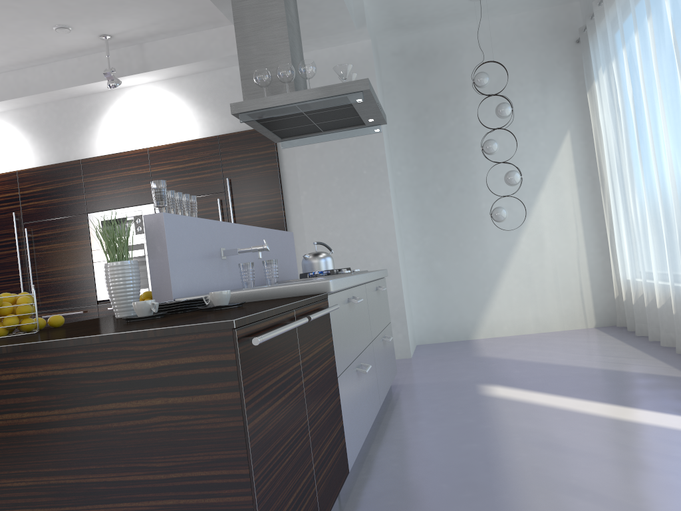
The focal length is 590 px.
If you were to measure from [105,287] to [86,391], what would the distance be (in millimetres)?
5217

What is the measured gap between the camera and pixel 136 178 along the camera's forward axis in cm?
631

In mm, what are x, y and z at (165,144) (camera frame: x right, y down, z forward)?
(-1851, -1174, 6252)

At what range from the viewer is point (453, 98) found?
6.60 meters

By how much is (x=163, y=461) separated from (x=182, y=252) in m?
1.45

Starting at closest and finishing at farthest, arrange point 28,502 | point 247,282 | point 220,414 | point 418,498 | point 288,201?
1. point 220,414
2. point 28,502
3. point 418,498
4. point 247,282
5. point 288,201

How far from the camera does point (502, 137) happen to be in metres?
6.50

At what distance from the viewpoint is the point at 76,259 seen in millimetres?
6444

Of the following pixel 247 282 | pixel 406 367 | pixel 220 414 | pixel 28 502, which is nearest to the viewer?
pixel 220 414

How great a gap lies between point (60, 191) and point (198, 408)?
582 centimetres

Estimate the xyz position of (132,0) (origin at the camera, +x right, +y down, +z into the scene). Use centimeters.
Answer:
(-182, -222, 514)

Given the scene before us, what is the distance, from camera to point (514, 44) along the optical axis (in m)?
6.48

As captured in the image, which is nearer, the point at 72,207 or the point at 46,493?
the point at 46,493

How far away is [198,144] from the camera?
243 inches

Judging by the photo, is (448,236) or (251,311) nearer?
(251,311)

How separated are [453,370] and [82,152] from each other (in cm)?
460

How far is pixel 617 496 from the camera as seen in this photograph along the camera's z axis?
215 centimetres

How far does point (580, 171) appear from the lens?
20.8 feet

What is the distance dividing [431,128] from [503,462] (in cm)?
466

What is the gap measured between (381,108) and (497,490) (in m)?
2.79

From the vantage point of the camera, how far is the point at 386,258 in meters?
5.87

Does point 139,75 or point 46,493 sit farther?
point 139,75

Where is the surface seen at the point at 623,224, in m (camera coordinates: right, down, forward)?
(2.59, -0.28, 5.39)
